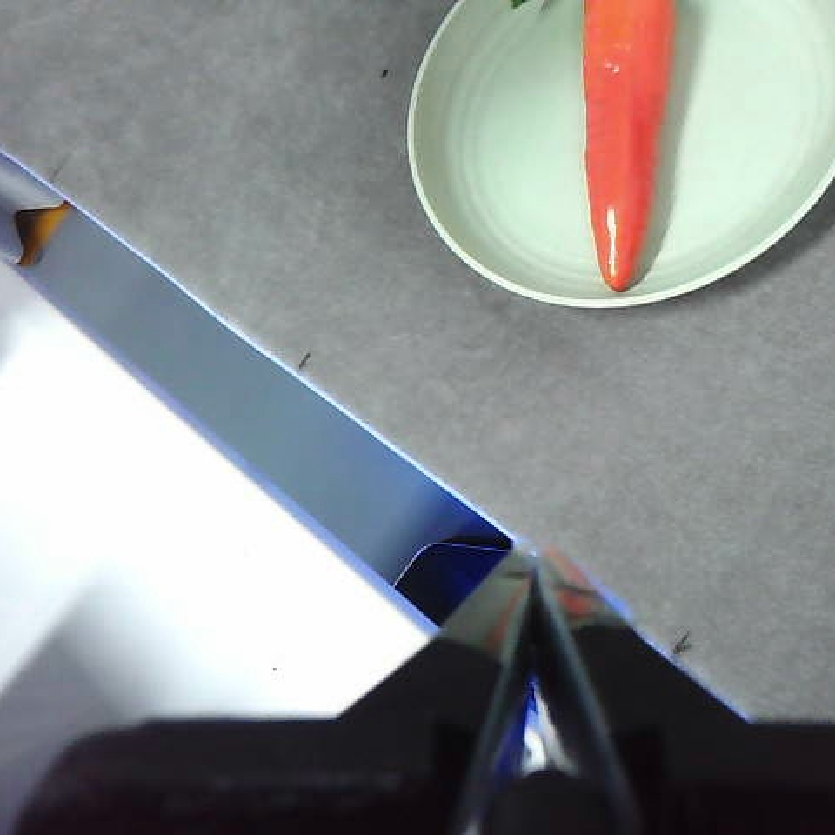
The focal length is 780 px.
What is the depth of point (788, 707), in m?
0.283
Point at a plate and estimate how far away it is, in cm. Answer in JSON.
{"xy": [750, 138], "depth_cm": 33.7}
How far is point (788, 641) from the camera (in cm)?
28.8
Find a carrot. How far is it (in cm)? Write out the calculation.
Position in the image: (627, 120)
Endpoints: (585, 144), (660, 146)
Span in pixels = √((660 - 585)² + (146 - 144)²) = 75 px
Physical span ≈ 3.2 cm
Depth = focal length · physical span / span in pixels = 780 · 3.2 / 75 = 33.3 cm
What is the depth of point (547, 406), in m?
0.339
